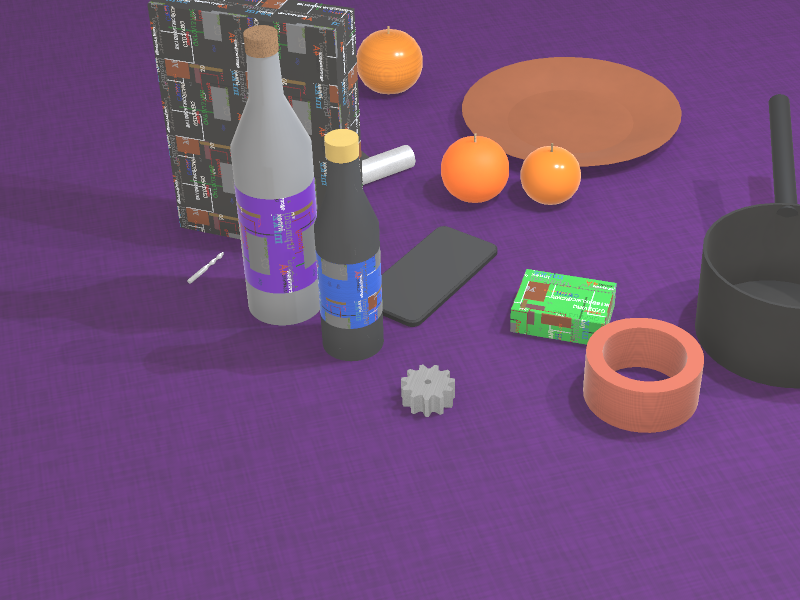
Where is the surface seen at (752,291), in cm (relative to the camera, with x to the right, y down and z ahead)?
(35.6, -0.9, 138.5)

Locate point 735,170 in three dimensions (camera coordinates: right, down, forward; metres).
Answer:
(0.384, -0.148, 1.571)

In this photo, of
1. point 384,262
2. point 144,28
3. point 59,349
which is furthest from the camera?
point 144,28

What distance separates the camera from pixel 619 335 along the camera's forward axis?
1.27 meters

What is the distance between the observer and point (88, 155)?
163.2cm

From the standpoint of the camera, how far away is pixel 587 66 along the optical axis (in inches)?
68.56

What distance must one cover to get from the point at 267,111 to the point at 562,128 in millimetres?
515

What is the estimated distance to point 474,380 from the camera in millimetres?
1293

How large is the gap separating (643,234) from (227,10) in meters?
0.50

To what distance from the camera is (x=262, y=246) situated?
131.0 centimetres

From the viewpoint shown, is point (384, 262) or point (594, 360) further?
point (384, 262)

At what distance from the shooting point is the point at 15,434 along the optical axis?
4.100 feet

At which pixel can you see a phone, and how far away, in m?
(432, 274), 1.414 m

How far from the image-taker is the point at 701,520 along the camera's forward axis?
1146 mm

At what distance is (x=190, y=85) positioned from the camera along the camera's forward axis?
1.39 meters

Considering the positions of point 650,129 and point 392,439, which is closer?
point 392,439

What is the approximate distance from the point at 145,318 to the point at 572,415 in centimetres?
44.2

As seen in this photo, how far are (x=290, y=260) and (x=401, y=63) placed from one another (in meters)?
0.45
